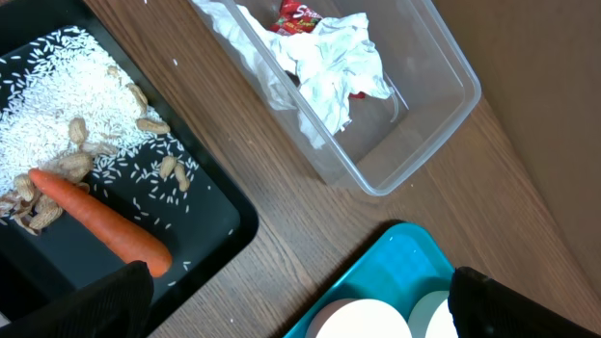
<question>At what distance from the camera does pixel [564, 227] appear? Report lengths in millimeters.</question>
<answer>499 millimeters</answer>
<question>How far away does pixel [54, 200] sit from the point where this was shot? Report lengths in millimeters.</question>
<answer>259 millimeters</answer>
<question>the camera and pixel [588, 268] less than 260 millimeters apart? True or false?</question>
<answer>false</answer>
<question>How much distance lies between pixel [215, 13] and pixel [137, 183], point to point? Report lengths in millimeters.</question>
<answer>181 millimeters</answer>
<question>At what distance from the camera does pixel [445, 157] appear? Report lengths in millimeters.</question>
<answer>438 millimeters</answer>
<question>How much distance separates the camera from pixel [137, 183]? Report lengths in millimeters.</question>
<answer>295 millimeters</answer>
